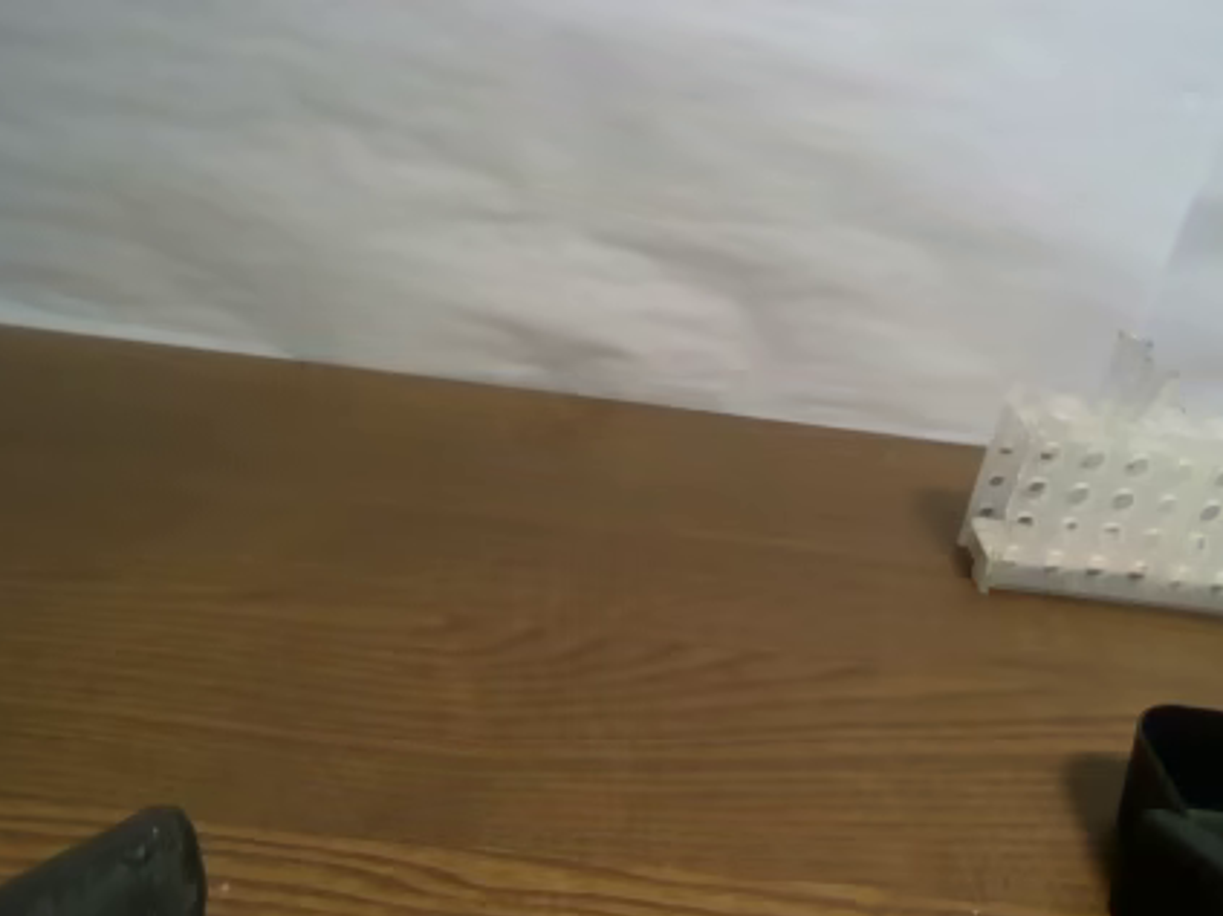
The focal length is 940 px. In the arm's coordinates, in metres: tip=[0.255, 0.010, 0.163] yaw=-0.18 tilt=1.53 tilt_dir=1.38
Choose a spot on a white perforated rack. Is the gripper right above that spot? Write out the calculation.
White perforated rack: pixel (1163, 510)
Where the gripper would land: below the picture
Gap right in the picture ≈ 0.248 m
Gap up in the picture ≈ 0.353 m
Picture right, in the arm's axes = (cos(yaw), sin(yaw)) = (cos(-0.18), sin(-0.18)) = (0.984, -0.179)
Picture up, in the arm's axes = (-sin(yaw), cos(yaw)) = (0.179, 0.984)
Move = gap right × picture right + gap up × picture up = 0.248 × (0.984, -0.179) + 0.353 × (0.179, 0.984) = (0.307, 0.303) m
Target = tip + move = (0.255, 0.010) + (0.307, 0.303) = (0.562, 0.313) m
Length of the move = √(0.307² + 0.303²) = 0.431 m
Lined up (within 0.02 m)? 0.431 ≥ 0.02, so no
